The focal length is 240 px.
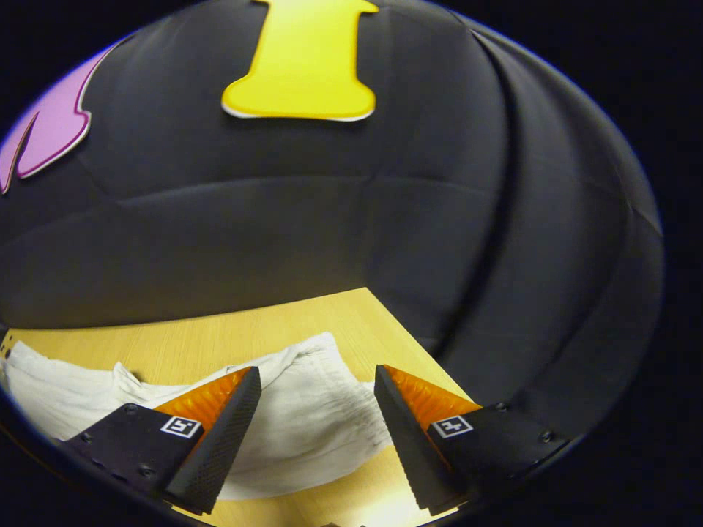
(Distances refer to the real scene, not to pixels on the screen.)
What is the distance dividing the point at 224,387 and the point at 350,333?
0.22 m

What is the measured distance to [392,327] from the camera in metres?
0.32

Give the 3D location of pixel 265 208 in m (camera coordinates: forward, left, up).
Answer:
(0.241, 0.093, 0.069)

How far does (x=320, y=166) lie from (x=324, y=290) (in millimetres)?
228

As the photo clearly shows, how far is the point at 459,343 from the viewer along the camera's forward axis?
425 millimetres

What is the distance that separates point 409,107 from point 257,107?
0.562 feet

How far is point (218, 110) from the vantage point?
0.14 m

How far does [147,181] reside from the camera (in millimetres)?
152

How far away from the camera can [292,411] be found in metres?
0.18

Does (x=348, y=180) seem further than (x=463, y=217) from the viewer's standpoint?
No

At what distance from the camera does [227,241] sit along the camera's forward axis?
0.24 m

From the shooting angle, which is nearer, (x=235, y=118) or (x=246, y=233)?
(x=235, y=118)

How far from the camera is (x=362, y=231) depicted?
12.75 inches

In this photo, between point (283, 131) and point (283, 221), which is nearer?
point (283, 131)

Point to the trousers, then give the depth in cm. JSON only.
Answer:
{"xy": [300, 424], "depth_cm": 16.3}

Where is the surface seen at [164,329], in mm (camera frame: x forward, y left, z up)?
(270, 291, -119)

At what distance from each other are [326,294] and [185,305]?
23.0cm

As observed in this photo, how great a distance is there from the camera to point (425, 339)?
46.3cm
